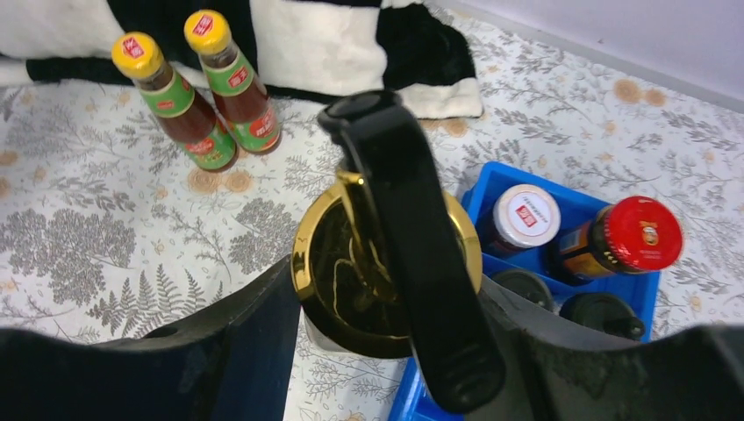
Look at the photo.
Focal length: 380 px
object length the red-lidded jar at 628,241 = 12.5 centimeters
the white-lidded jar at 523,223 grip opening = 7.0 centimeters
the red-lidded jar at 628,241 width estimate = 6.0 centimeters
the blue tray/the red-lidded jar at 628,241 closer to camera = the red-lidded jar
